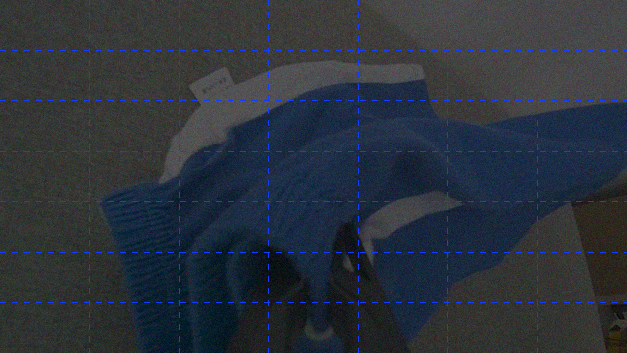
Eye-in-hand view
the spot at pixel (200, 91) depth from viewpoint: 19.5 cm
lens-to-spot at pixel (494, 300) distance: 29.7 cm
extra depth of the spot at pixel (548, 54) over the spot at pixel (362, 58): 29.7 cm
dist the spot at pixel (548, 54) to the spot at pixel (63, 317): 68.7 cm
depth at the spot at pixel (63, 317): 13.5 cm
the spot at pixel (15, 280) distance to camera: 13.0 cm
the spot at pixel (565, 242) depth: 43.5 cm
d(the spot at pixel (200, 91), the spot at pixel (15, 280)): 11.0 cm
